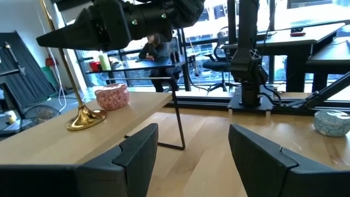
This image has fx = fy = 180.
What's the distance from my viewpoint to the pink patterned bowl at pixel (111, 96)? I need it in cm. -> 33.3 centimetres
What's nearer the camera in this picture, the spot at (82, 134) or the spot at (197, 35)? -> the spot at (82, 134)
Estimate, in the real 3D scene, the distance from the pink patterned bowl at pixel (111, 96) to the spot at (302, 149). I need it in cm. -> 40.4 centimetres
